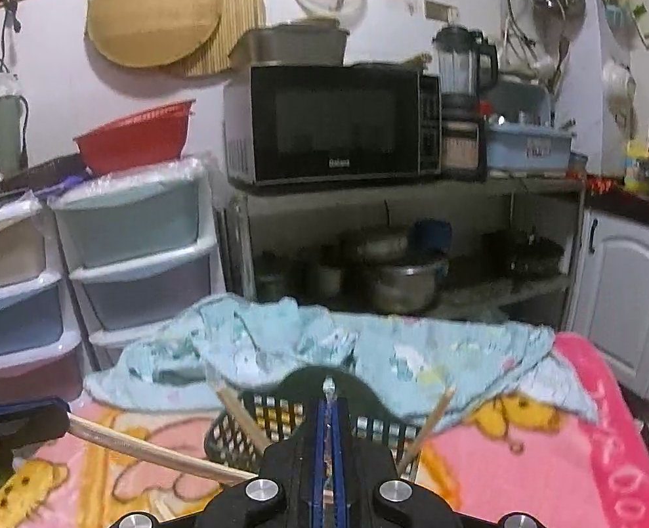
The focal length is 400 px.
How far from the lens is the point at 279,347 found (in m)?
0.57

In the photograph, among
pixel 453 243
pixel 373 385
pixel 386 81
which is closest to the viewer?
pixel 373 385

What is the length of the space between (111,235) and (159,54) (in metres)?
0.53

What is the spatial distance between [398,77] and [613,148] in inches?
47.44

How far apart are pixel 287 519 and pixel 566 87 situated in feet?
6.23

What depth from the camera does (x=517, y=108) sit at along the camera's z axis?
1227 mm

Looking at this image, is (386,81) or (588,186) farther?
(588,186)

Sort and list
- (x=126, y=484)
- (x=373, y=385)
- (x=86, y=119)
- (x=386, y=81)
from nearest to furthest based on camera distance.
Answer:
(x=126, y=484) < (x=373, y=385) < (x=386, y=81) < (x=86, y=119)

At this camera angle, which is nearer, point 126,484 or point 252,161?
point 126,484

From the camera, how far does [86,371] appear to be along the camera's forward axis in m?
0.85

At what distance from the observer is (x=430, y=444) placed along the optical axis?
429 millimetres

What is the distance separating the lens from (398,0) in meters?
1.16

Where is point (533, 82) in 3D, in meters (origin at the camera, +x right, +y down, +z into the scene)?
(0.755, -0.687, 1.229)

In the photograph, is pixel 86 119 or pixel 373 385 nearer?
pixel 373 385

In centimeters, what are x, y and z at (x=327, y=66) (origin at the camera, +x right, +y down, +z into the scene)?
(0.5, -42.2, 78.5)

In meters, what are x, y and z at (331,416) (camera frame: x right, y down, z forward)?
(0.002, 0.043, 0.109)

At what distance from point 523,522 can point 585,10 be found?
192.4 cm

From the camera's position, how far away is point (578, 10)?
1.18 m

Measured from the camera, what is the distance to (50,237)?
74.1cm

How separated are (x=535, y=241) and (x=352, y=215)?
0.70 meters

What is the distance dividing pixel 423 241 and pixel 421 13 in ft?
2.72

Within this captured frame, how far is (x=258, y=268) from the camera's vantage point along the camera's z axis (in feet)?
3.72

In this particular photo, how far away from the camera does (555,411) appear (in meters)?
0.45
